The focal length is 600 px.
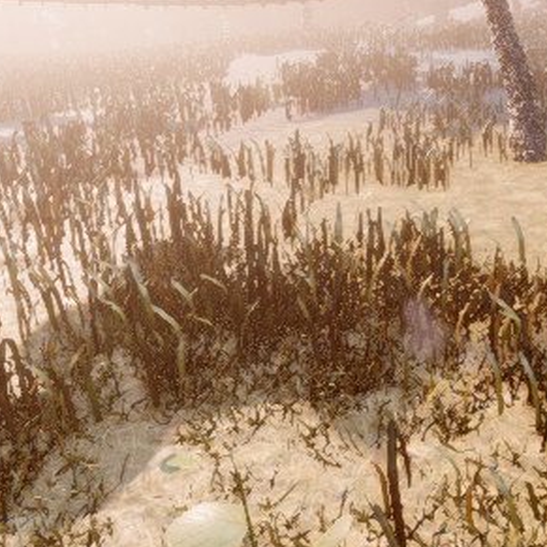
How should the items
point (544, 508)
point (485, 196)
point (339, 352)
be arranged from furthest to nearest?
1. point (485, 196)
2. point (339, 352)
3. point (544, 508)

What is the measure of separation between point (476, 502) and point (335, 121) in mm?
15485

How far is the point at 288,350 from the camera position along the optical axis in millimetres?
8104

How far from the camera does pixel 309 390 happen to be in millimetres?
7545

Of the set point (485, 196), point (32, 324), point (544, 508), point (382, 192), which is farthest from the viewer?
point (382, 192)

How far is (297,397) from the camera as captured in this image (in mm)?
7370

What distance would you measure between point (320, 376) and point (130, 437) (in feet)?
7.27

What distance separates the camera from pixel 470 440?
6.35 metres

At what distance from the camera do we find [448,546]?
4.90 m

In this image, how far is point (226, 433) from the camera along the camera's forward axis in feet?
23.2

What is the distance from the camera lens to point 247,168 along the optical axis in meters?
15.7

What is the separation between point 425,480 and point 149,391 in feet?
10.2

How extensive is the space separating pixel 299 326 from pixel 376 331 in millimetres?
1155

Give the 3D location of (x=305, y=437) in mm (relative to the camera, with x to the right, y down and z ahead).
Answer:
(383, 1655, 6583)

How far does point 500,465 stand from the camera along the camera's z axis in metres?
5.97

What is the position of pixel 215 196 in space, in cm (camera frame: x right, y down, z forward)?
(-126, -185, 1388)

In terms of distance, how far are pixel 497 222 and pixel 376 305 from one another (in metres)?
3.84

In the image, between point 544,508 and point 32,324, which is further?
point 32,324

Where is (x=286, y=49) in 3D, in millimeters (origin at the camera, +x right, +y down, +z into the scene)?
(1098, -16429, 42111)

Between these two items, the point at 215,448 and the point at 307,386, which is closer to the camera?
the point at 215,448

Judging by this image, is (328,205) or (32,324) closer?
(32,324)

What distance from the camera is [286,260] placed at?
10.5 meters

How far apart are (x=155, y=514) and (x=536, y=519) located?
3.50m
